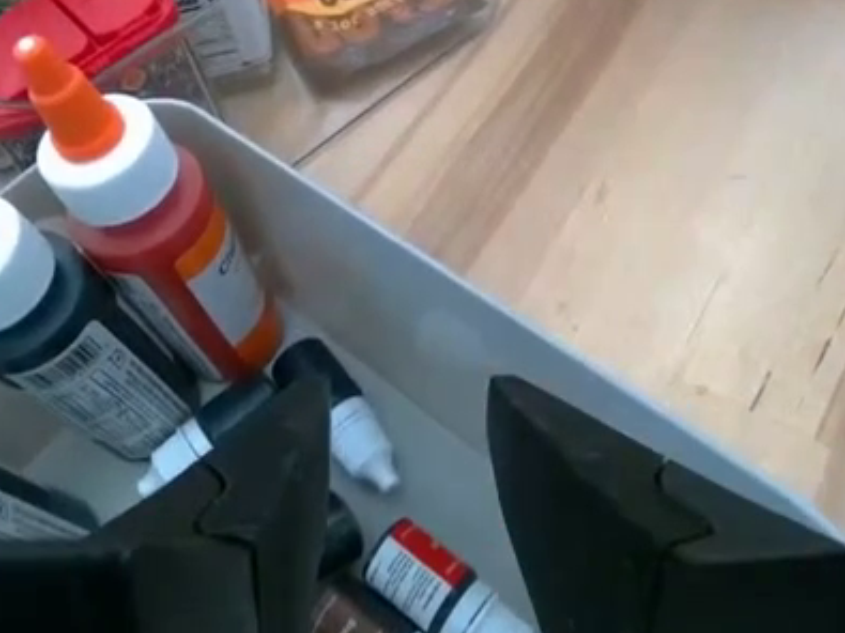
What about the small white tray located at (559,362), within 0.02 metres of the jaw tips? nope
